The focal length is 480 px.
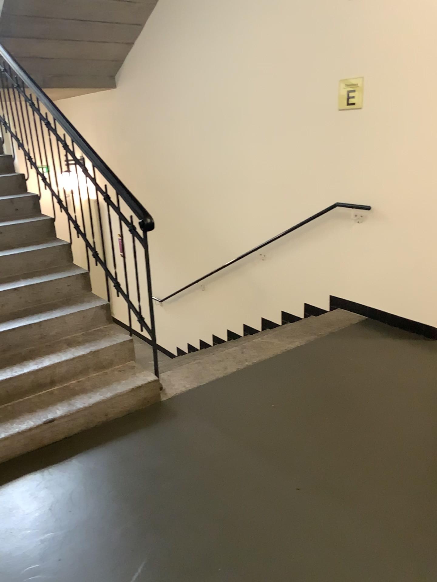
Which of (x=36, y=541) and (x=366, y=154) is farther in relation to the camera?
(x=366, y=154)

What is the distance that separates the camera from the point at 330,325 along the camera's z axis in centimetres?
378

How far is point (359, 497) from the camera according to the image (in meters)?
2.01

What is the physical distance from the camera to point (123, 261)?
3096mm

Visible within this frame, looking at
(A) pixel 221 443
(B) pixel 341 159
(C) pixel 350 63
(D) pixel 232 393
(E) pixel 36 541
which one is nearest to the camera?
(E) pixel 36 541

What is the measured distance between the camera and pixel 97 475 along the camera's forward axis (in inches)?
86.9

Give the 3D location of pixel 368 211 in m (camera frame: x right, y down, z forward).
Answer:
(1.15, -0.56, 3.68)

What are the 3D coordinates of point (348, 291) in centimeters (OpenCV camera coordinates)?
(109, 5, 403)

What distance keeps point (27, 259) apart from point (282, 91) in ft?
8.19

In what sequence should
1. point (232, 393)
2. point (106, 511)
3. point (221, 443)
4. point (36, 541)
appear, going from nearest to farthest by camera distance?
1. point (36, 541)
2. point (106, 511)
3. point (221, 443)
4. point (232, 393)

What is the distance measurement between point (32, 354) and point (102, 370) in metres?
0.41

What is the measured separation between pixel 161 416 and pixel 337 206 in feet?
7.43

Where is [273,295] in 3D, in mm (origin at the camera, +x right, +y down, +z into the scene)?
(544, 107, 4723)

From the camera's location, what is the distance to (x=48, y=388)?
8.79 feet

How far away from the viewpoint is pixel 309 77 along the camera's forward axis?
385 centimetres

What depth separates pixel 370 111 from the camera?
3459mm

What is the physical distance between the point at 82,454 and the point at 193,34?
426 cm

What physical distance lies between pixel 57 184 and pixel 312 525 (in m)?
3.04

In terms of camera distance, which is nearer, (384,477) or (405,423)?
(384,477)

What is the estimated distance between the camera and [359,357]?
3.23m

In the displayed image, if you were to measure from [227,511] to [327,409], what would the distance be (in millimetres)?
921

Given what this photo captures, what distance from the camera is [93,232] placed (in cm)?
333

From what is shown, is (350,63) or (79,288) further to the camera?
(350,63)
